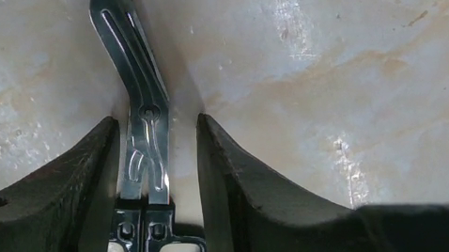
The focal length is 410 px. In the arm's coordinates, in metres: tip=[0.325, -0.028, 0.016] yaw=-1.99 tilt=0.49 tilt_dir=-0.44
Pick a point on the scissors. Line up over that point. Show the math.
Scissors: pixel (138, 86)
Where the gripper would land: (157, 124)
Error right in the image ≈ -0.006 m
Error up in the image ≈ 0.016 m
Image right, in the arm's axes = (cos(yaw), sin(yaw)) = (cos(-1.99), sin(-1.99)) = (-0.407, -0.913)
Image up, in the arm's axes = (-sin(yaw), cos(yaw)) = (0.913, -0.407)
Move = error right × image right + error up × image up = -0.006 × (-0.407, -0.913) + 0.016 × (0.913, -0.407) = (0.017, -0.001) m
New position = tip + move = (0.325, -0.028) + (0.017, -0.001) = (0.342, -0.029) m
Distance to move = √(0.017² + (-0.001)²) = 0.017 m
Already lined up (within 0.02 m)? 0.017 < 0.02, so yes
